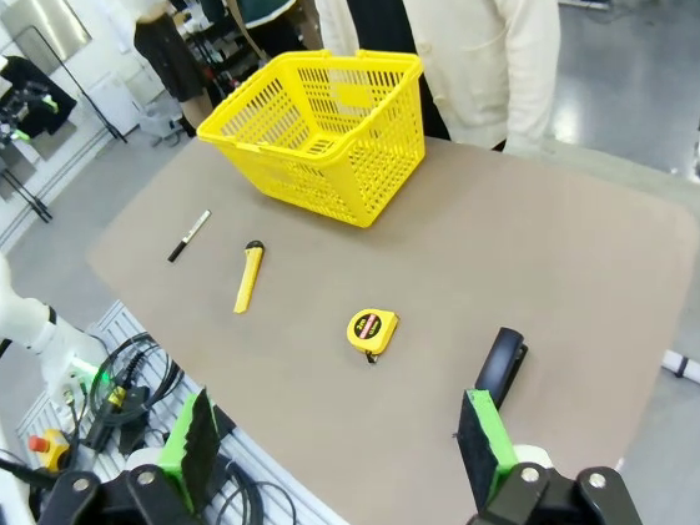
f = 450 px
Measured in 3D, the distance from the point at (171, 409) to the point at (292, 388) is 25.4 cm.
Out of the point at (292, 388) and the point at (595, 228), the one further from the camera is the point at (292, 388).
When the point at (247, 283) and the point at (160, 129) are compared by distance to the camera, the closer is the point at (247, 283).
